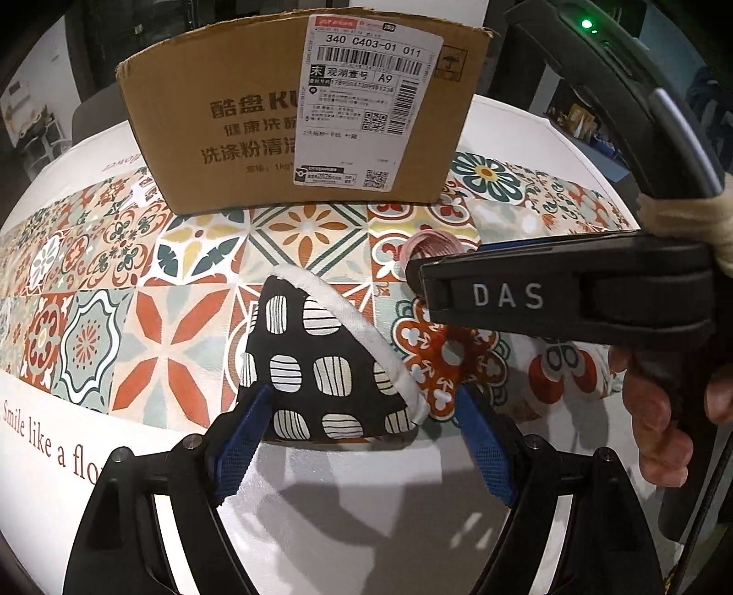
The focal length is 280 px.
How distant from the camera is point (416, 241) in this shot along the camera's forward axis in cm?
17.5

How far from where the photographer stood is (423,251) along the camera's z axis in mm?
183

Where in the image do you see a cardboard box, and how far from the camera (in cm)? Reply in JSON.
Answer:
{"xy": [293, 119], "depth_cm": 13.9}

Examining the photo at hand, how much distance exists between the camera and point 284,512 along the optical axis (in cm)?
11.2

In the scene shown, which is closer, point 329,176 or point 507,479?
point 507,479

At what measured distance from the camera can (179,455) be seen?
0.06 metres

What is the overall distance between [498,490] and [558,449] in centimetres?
11.3

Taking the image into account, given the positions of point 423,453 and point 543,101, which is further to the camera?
point 543,101

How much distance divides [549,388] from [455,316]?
13.5 centimetres

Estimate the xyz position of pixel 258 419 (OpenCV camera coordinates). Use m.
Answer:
(-0.040, 0.041, 0.097)

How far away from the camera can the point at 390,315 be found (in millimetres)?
169

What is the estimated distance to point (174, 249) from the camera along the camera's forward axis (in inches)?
7.18

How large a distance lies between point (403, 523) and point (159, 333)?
18.5 cm

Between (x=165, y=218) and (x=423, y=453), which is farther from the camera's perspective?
(x=165, y=218)

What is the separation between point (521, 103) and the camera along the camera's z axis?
1.86 metres

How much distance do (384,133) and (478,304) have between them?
0.14 meters

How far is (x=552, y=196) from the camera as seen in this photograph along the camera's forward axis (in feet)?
0.86

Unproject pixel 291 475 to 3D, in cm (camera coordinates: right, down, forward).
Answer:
(-3.7, 8.3, 12.2)
